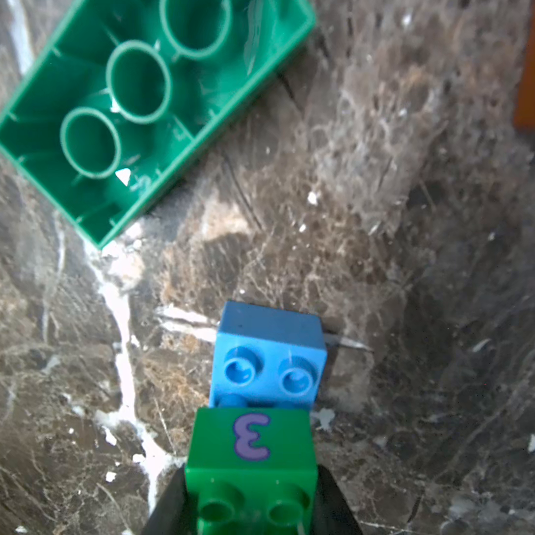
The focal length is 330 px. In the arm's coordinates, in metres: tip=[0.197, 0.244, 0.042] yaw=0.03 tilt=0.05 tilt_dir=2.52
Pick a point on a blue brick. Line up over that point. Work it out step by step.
Blue brick: pixel (268, 355)
Going straight down, the gripper lands at: (249, 479)
Gap right in the picture: about 0.004 m
Gap up in the picture: about 0.032 m
Picture right, in the arm's axes = (cos(yaw), sin(yaw)) = (cos(0.03), sin(0.03)) = (1.000, 0.030)
Picture up, in the arm's axes = (-sin(yaw), cos(yaw)) = (-0.030, 1.000)
Move = gap right * picture right + gap up * picture up = 0.004 * (1.000, 0.030) + 0.032 * (-0.030, 1.000) = (0.003, 0.032) m
Goal = tip + move = (0.197, 0.244) + (0.003, 0.032) = (0.200, 0.276) m
Distance to move = sqrt(0.003^2 + 0.032^2) = 0.032 m
Lined up to begin with (within 0.02 m)? 0.032 >= 0.02, so no
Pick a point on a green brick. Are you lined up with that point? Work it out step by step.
Green brick: pixel (252, 447)
Going straight down, the gripper lands at: (249, 479)
Gap right in the picture: about 0.001 m
Gap up in the picture: about 0.019 m
Picture right, in the arm's axes = (cos(yaw), sin(yaw)) = (cos(0.03), sin(0.03)) = (1.000, 0.030)
Picture up, in the arm's axes = (-sin(yaw), cos(yaw)) = (-0.030, 1.000)
Move = gap right * picture right + gap up * picture up = 0.001 * (1.000, 0.030) + 0.019 * (-0.030, 1.000) = (0.000, 0.019) m
Goal = tip + move = (0.197, 0.244) + (0.000, 0.019) = (0.197, 0.263) m
Distance to move = sqrt(0.000^2 + 0.019^2) = 0.019 m
Lined up (within 0.02 m)? 0.019 < 0.02, so yes
